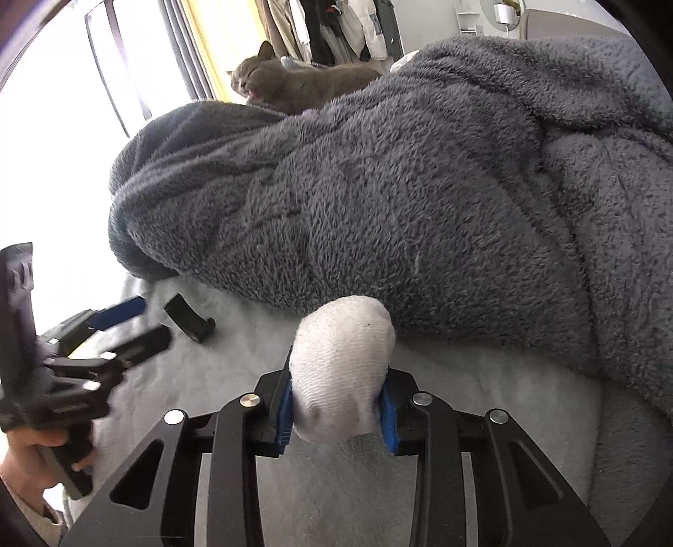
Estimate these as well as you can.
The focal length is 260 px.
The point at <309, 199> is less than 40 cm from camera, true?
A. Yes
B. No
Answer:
A. Yes
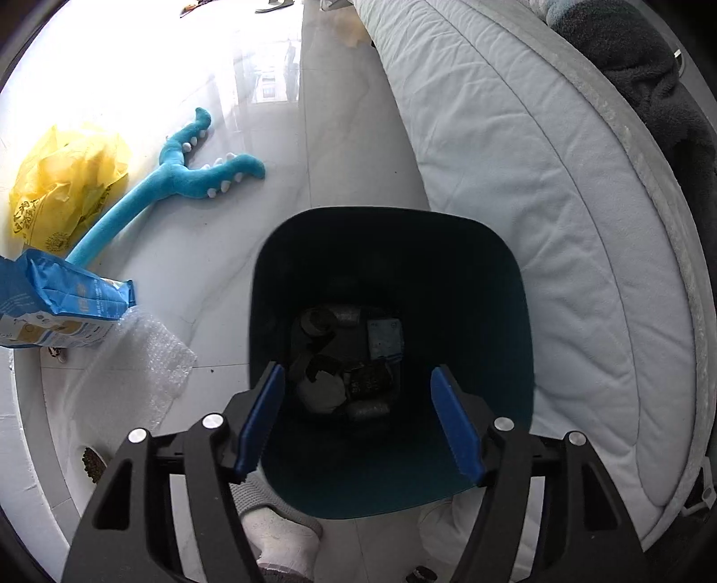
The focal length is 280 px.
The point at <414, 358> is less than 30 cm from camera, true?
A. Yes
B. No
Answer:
B. No
